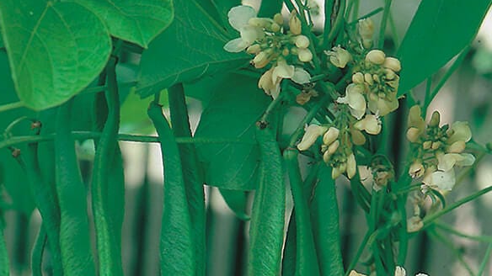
<question>What's the camera depth reading for the white flower at column 280, row 75? [millimetres] Number only.</question>
<answer>723</answer>
<question>I'd like to know the distance between the green leaf at column 231, row 133 and the white flower at column 280, row 75. [millimetres] Number only.</question>
<answer>65</answer>
<question>In this picture, how far from the camera is the spot at column 165, row 74? [millimetres] Number only.</question>
<answer>734</answer>
<question>How much distance lies between the spot at column 165, row 74 and the spot at column 401, row 186, point to point? [millimetres] Number only.</question>
<answer>147</answer>
<question>Next, the distance between the spot at column 77, row 7 and the spot at column 92, row 18. [millimetres] Number only.</question>
<answer>9</answer>
<question>Can you tell how far the green leaf at column 231, row 133 is from the camera? [millimetres] Number only.</question>
<answer>781</answer>
<question>Camera distance of the spot at column 77, row 7? [millimetres] Number only.</question>
<answer>686</answer>
<question>Can you tell how far the spot at column 92, row 18 is from the camera? [millimetres] Number only.</question>
<answer>683</answer>
